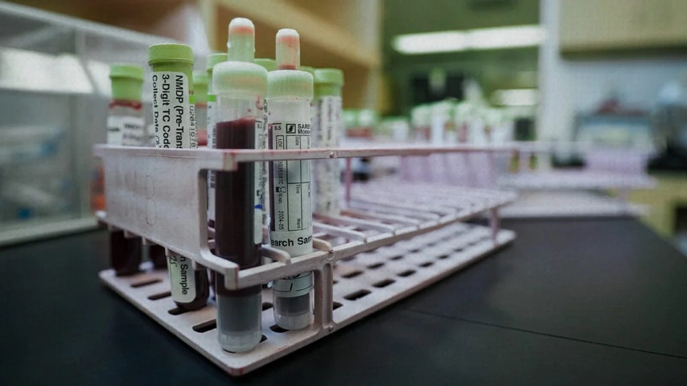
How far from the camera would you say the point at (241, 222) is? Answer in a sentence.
In this image, the depth of the point at (241, 222) is roughly 0.188 m.
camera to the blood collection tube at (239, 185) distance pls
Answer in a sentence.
Relative to the camera, the blood collection tube at (239, 185) sits at a depth of 0.187 m.
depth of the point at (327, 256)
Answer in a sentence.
Judging by eye, the point at (327, 256) is 0.205 m from the camera.
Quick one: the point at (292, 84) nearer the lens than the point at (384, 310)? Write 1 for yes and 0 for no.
1
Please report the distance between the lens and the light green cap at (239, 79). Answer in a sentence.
The light green cap at (239, 79) is at a depth of 0.180 m.
